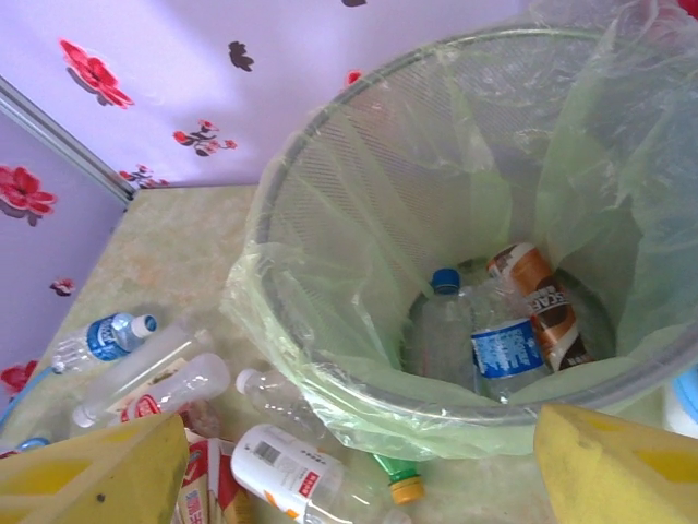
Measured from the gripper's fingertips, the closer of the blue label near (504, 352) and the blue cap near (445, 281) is the blue label.
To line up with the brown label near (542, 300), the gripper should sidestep right.
